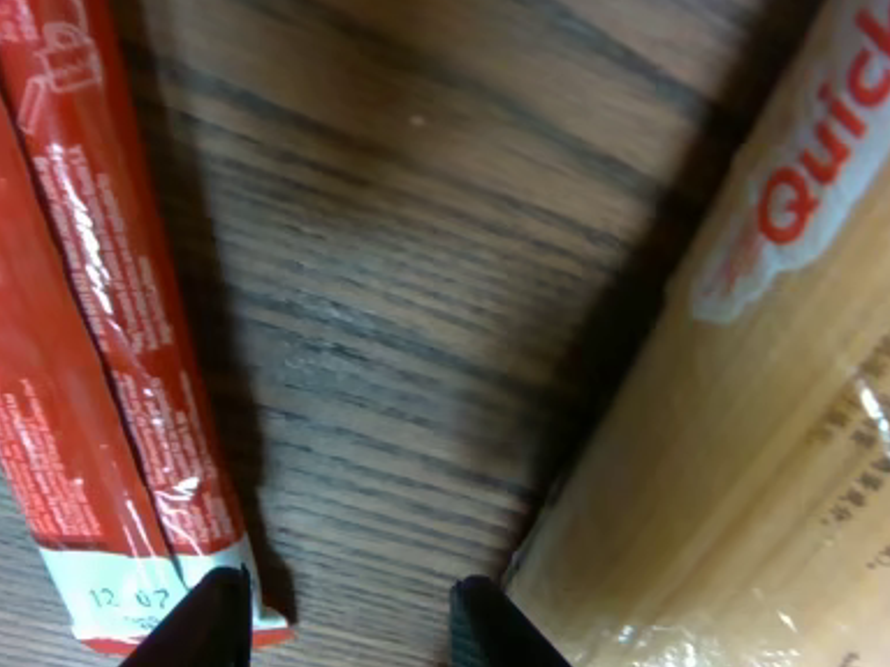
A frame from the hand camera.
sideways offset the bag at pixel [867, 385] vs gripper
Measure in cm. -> Right 4.3 centimetres
